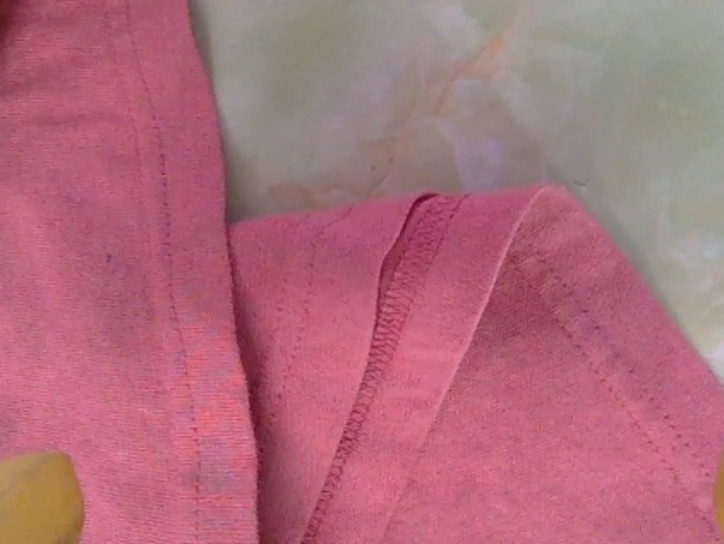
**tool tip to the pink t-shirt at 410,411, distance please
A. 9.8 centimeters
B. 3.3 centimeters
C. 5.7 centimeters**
C

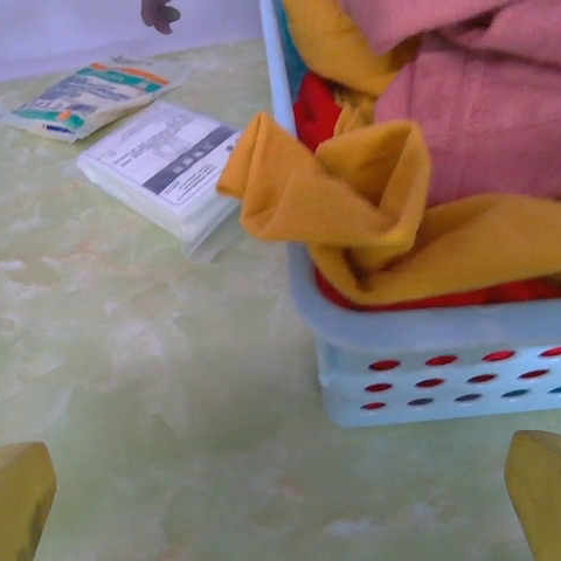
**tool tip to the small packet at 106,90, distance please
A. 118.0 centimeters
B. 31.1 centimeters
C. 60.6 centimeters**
B

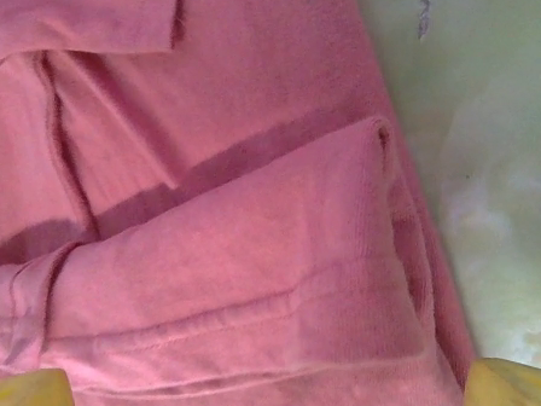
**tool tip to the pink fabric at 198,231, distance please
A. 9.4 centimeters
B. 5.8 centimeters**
B

